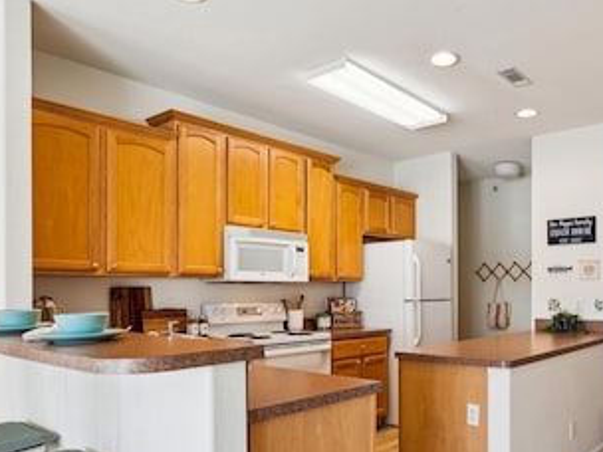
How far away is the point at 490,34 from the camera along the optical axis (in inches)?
109

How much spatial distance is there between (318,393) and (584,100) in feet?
10.2

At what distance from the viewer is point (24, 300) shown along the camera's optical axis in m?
2.73

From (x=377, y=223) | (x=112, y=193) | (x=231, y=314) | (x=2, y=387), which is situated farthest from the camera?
(x=377, y=223)

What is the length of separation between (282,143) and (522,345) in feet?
7.92

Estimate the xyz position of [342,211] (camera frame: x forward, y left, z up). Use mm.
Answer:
(4790, -411, 114)

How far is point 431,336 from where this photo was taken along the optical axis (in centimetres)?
474

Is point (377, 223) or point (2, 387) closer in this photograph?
point (2, 387)

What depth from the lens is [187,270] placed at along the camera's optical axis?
146 inches

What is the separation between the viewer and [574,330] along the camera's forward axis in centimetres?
380

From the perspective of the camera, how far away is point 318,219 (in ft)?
15.0

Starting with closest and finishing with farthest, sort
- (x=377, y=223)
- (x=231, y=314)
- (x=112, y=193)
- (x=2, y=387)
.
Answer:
(x=2, y=387)
(x=112, y=193)
(x=231, y=314)
(x=377, y=223)

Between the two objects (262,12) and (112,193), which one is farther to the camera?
(112,193)

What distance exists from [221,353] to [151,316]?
2538 mm

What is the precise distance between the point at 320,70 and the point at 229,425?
7.99 ft

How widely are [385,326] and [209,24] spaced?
2.91 m

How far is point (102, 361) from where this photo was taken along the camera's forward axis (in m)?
1.27

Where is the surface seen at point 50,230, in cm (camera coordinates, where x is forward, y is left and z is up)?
(320, 133, -6)

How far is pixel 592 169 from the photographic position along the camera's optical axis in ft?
13.3

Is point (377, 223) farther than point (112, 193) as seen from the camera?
Yes

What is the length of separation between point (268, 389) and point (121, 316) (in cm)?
220

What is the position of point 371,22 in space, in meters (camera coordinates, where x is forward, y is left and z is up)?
(2.77, -0.39, 1.02)

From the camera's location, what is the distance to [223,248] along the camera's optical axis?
154 inches
